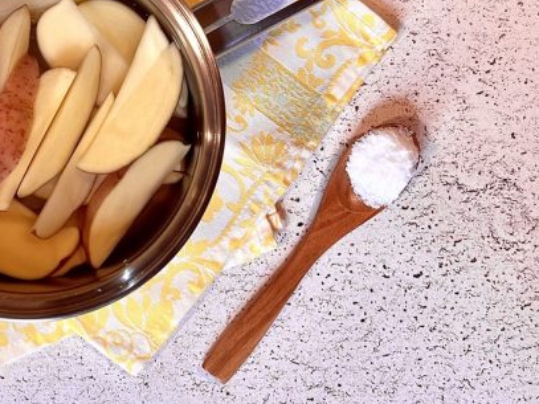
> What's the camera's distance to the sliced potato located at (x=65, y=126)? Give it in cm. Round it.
approx. 59cm
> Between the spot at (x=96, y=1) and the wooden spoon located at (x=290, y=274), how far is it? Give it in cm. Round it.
approx. 18cm
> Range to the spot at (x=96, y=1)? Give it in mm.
approx. 604mm
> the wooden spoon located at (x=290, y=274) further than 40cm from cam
yes
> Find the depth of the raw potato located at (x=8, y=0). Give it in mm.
approx. 605mm
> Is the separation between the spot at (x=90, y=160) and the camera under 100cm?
yes
